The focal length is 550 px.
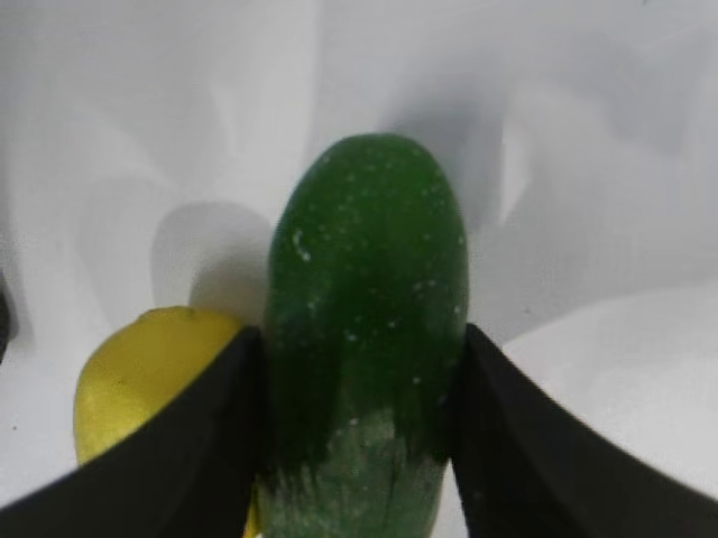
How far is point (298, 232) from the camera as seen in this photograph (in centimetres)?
9.7

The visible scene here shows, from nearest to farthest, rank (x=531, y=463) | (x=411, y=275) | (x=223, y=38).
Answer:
1. (x=531, y=463)
2. (x=411, y=275)
3. (x=223, y=38)

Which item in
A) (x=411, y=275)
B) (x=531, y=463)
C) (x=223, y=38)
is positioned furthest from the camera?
(x=223, y=38)

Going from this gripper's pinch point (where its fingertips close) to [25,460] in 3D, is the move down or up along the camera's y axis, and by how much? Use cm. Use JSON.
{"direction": "down", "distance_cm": 5.6}

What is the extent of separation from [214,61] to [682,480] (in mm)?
141

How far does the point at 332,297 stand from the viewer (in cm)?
9.3

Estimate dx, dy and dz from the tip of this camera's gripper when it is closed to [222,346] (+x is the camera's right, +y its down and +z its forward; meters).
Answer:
(-0.033, -0.001, 0.014)

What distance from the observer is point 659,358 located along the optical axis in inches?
4.56

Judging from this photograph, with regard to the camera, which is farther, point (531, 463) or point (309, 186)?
point (309, 186)

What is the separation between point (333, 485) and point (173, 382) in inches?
1.95

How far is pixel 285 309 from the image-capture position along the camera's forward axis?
0.10 m

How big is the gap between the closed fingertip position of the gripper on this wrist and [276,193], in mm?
44

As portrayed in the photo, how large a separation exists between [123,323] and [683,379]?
147mm

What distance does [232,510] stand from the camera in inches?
3.50

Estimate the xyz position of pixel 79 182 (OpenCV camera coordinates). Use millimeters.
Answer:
(-77, -18, 151)

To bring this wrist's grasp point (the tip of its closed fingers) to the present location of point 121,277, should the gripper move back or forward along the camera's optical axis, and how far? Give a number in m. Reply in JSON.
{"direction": "forward", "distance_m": 0.038}

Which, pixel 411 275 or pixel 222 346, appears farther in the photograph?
pixel 222 346

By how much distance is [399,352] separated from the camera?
9.4 centimetres

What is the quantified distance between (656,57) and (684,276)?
0.04 m

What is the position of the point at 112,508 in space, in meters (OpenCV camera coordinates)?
(-0.027, 0.028, 0.060)

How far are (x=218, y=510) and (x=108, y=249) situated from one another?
0.10 metres

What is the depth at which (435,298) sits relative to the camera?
96 millimetres

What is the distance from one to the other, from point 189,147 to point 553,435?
4.06 inches

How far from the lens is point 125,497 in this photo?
6.3 centimetres

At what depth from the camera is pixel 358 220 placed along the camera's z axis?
0.09 meters

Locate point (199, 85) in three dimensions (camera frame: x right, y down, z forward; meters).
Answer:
(-0.037, -0.038, 0.127)

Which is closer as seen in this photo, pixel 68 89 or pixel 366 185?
pixel 366 185
